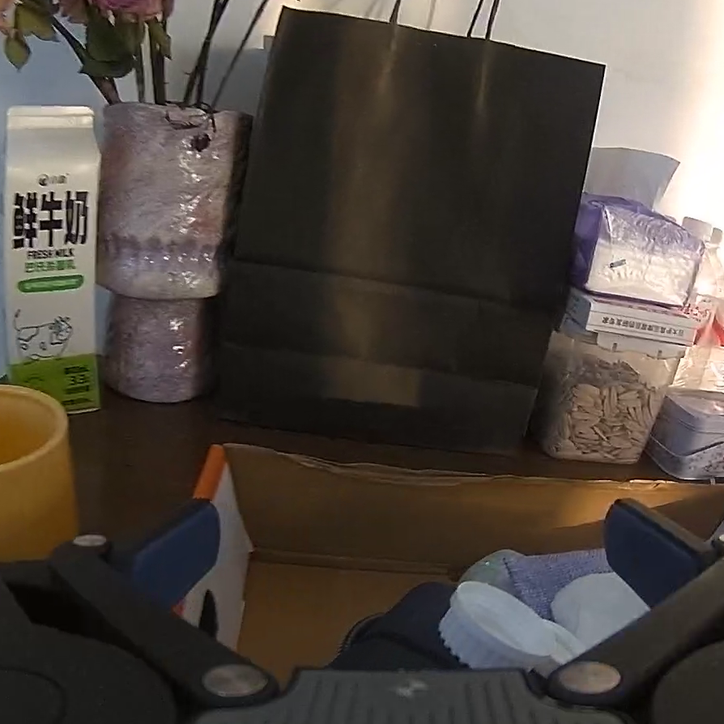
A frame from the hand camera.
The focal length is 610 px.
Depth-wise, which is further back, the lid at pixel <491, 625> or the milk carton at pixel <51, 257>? the milk carton
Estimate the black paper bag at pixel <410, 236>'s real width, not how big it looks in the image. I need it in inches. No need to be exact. 10 in
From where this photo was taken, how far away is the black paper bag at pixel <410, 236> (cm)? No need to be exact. 45 cm
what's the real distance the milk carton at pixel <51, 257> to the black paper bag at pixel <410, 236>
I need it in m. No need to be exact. 0.27 m
